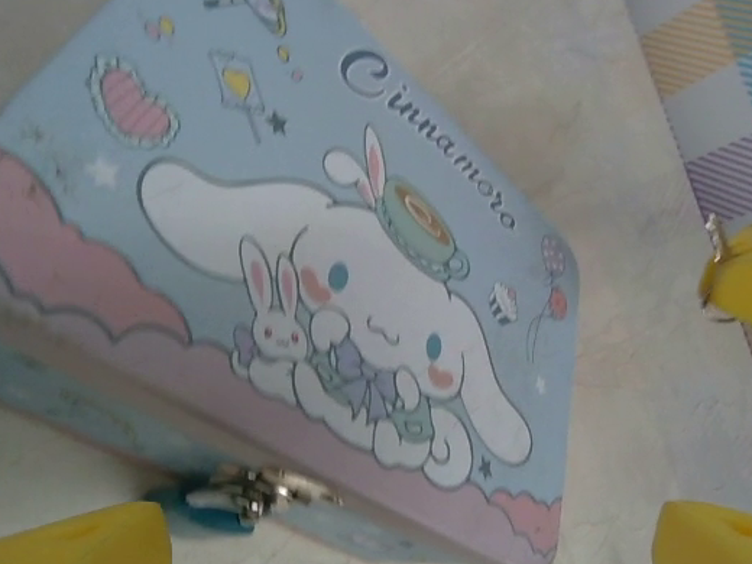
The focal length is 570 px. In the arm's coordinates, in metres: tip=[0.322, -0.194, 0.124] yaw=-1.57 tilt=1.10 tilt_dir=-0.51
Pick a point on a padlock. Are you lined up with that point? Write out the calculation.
Padlock: pixel (216, 499)
Going straight down, the gripper lands at: (293, 543)
Gap right in the picture ≈ 0.002 m
Gap up in the picture ≈ 0.013 m
Picture right, in the arm's axes = (cos(yaw), sin(yaw)) = (cos(-1.57), sin(-1.57)) = (0.001, -1.000)
Picture up, in the arm's axes = (-sin(yaw), cos(yaw)) = (1.000, 0.001)
Move = gap right × picture right + gap up × picture up = 0.002 × (0.001, -1.000) + 0.013 × (1.000, 0.001) = (0.013, -0.002) m
Target = tip + move = (0.322, -0.194) + (0.013, -0.002) = (0.335, -0.196) m
Distance to move = √(0.013² + (-0.002)²) = 0.013 m
Lined up (within 0.02 m)? 0.013 < 0.02, so yes
